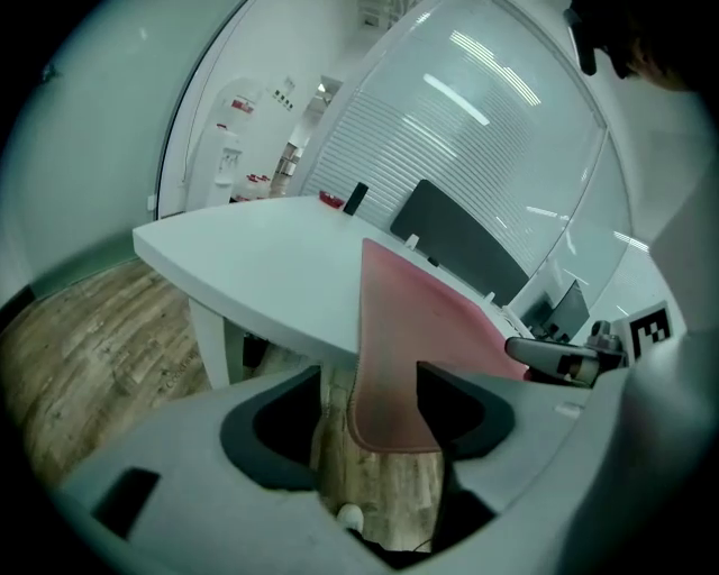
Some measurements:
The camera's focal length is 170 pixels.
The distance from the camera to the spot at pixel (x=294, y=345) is 12 cm.
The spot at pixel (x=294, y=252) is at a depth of 20 cm.
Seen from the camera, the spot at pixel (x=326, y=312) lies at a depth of 15 cm.
